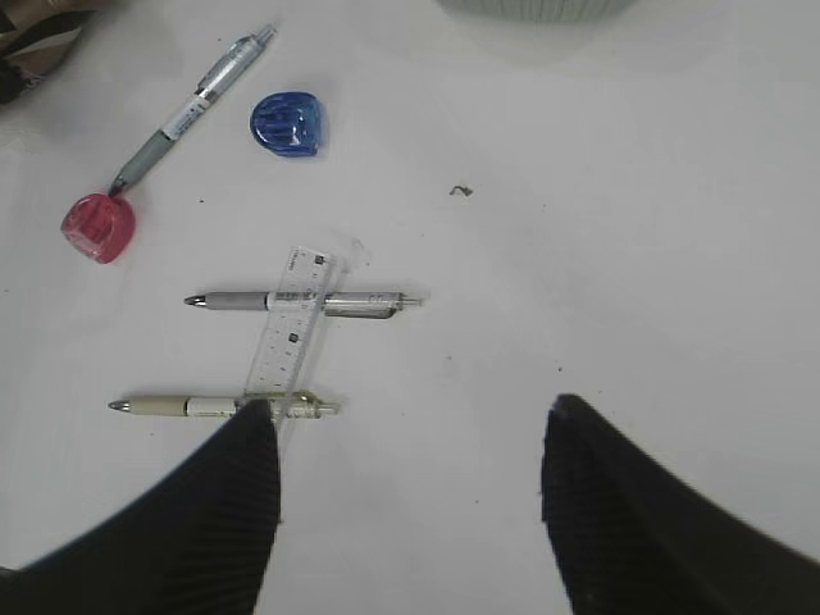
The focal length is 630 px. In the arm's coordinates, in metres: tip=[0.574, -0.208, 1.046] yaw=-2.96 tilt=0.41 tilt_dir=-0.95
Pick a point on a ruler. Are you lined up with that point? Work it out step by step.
Ruler: at (292, 337)
Spot straight below the gripper: (477, 301)
Offset right in the picture ≈ -0.112 m
Offset up in the picture ≈ -0.022 m
Picture right, in the arm's axes = (cos(yaw), sin(yaw)) = (cos(-2.96), sin(-2.96)) = (-0.984, -0.181)
Picture up, in the arm's axes = (-sin(yaw), cos(yaw)) = (0.181, -0.984)
Move = offset right × picture right + offset up × picture up = -0.112 × (-0.984, -0.181) + (-0.022) × (0.181, -0.984) = (0.106, 0.042) m
Goal = tip + move = (0.574, -0.208) + (0.106, 0.042) = (0.680, -0.166) m
Distance to move = √(0.106² + 0.042²) = 0.114 m
Lined up (within 0.02 m)? 0.114 ≥ 0.02, so no
